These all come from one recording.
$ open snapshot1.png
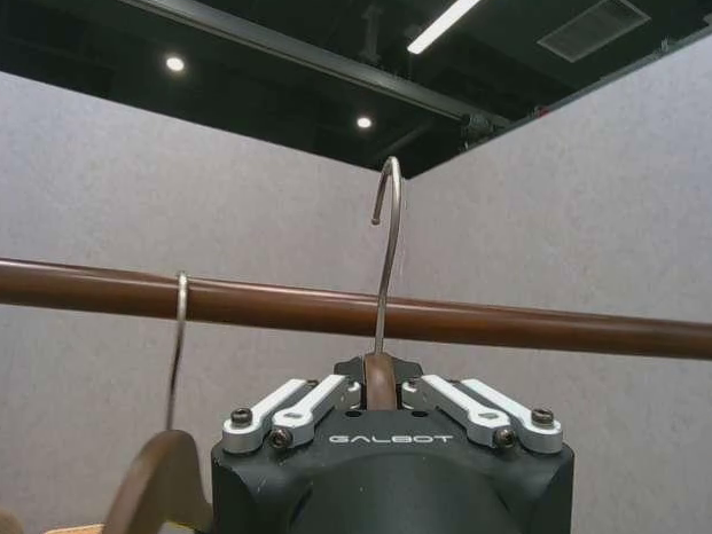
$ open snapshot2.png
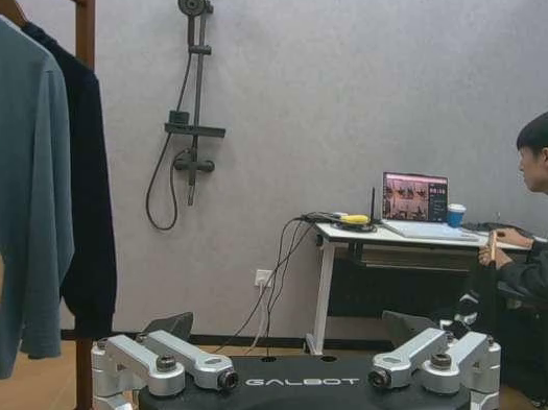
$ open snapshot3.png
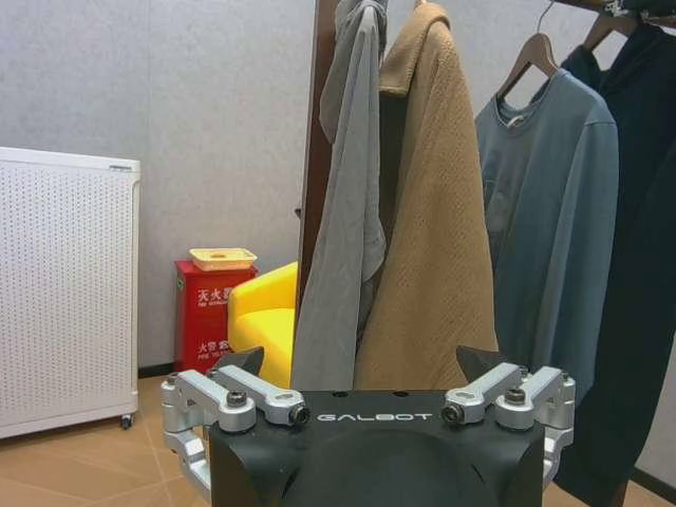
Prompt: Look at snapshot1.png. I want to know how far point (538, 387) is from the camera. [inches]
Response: approx. 39.1 inches

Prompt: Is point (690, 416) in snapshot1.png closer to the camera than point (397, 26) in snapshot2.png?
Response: yes

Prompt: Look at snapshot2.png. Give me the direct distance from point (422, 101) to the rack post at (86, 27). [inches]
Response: approx. 57.8 inches

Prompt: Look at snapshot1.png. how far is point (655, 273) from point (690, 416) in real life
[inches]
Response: approx. 10.7 inches

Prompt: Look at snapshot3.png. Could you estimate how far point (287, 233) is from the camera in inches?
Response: approx. 73.0 inches

